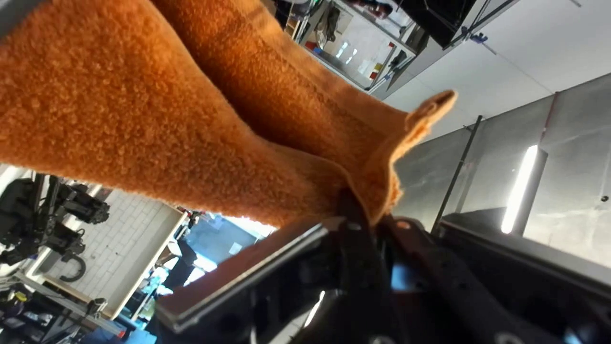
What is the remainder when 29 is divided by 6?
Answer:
The remainder is 5.
Range to pixel (41,241), in inches? No need to be exact. Just the number.
Answer:
39
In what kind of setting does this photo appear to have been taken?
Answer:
A cluttered indoor workspace
Who's closer to the camera, pixel (172,111) or pixel (15,241)?
Answer:
pixel (172,111)
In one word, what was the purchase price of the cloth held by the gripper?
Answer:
Unknown
Next, the distance between pixel (172,111) and pixel (563,286). Measure in inches. No need to be exact. Just the number.
Answer:
6
From the towel at pixel (190,119), how far is pixel (41,241), in inches? No need to be exact. Just the number.
Answer:
43
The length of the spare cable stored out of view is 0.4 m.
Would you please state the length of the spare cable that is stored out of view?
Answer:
The spare cable is 0.4 m long.
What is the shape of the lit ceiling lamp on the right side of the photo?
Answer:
The lit lamp is long, narrow and straight, like a bar.
